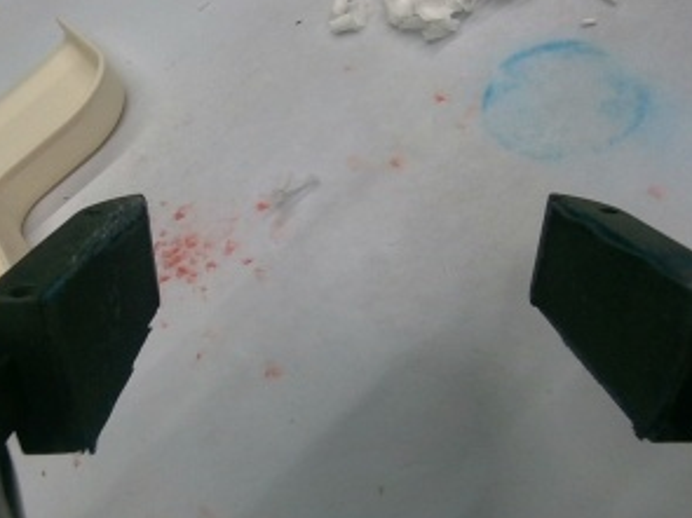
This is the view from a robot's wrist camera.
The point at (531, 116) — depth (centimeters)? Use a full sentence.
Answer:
The point at (531, 116) lies at roughly 15.4cm from the camera.
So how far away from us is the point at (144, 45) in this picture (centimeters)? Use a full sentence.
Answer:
The point at (144, 45) lies at roughly 24.2cm from the camera.
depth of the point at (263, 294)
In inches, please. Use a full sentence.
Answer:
Seen from the camera, the point at (263, 294) lies at a depth of 5.8in.
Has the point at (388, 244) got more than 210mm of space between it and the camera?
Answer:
no
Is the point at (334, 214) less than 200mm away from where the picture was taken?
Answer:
yes
